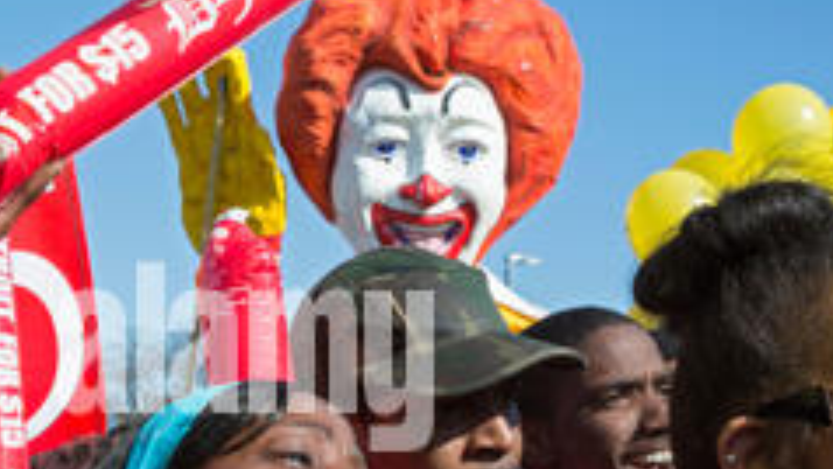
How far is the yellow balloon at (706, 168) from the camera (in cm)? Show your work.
Edge pixels: (681, 156), (736, 182)
Physical size ~ 26.8 cm
Apparent size = sqrt((736 - 681)**2 + (182 - 156)**2) = 61 px
Focal length ~ 1510 px
Distance = focal length * physical size / apparent size = 1510 * 26.8 / 61 = 663.4 cm
